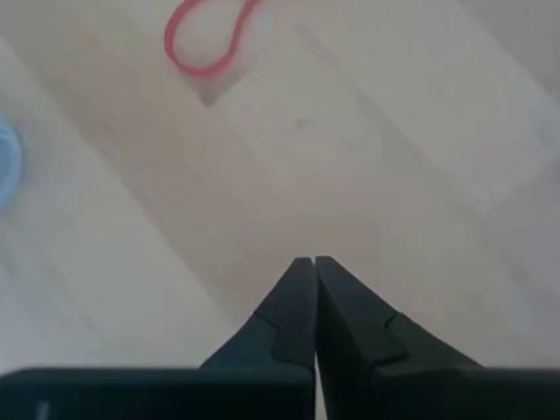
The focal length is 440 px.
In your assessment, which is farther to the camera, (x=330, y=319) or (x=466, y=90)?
(x=466, y=90)

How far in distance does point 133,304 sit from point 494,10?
174mm

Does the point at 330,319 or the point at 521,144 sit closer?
the point at 330,319

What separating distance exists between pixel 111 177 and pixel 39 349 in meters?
0.077

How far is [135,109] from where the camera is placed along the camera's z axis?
174mm

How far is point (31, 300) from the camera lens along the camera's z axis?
17.8cm

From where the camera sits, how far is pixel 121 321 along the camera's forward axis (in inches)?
6.78

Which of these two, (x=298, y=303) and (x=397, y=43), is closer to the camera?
(x=298, y=303)

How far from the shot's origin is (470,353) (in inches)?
6.09

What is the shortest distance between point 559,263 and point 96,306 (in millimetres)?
173

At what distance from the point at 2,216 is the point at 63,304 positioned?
0.153 feet

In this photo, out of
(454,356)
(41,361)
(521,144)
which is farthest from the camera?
(41,361)

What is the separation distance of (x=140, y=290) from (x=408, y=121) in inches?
4.75

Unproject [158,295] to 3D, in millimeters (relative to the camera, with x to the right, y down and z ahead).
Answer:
(-48, 33, 171)

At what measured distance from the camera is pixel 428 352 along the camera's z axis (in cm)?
6.2

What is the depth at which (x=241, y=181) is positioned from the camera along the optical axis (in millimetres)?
167

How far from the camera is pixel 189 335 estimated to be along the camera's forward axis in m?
0.168

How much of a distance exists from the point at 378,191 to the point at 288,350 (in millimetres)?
108

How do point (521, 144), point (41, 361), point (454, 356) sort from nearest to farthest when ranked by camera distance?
1. point (454, 356)
2. point (521, 144)
3. point (41, 361)

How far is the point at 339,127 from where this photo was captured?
163mm

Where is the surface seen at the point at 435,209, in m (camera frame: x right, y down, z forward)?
(0.056, 0.000, 0.158)

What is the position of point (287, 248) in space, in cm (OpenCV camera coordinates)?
(0.3, 1.4, 16.4)

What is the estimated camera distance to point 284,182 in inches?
6.50
